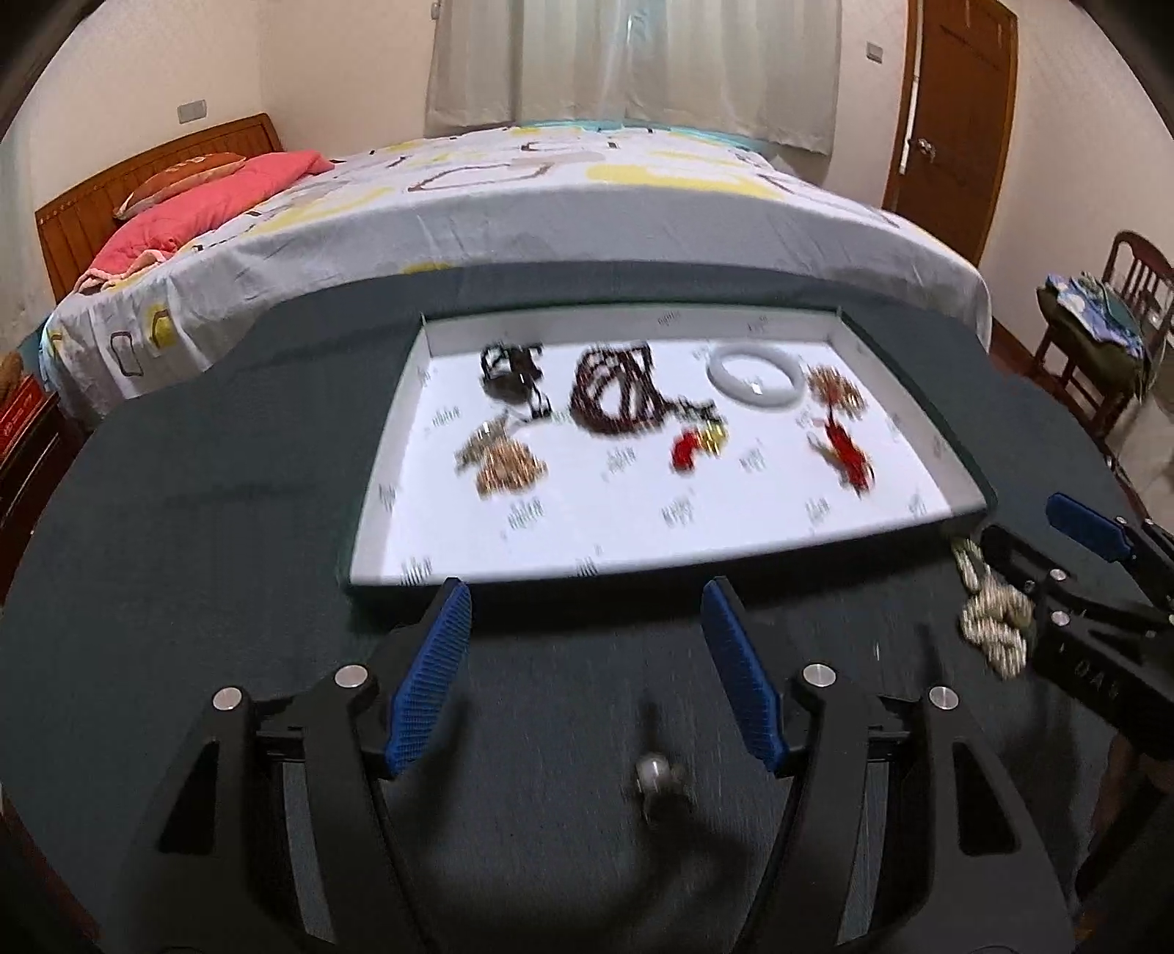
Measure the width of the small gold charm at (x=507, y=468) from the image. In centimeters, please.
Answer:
Probably around 3.1 centimeters.
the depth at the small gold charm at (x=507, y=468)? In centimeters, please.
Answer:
Estimated at 22.6 centimeters.
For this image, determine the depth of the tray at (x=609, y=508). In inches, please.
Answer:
I'd say 8.4 inches.
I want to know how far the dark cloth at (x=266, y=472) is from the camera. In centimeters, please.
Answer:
Looks like 22.8 centimeters.
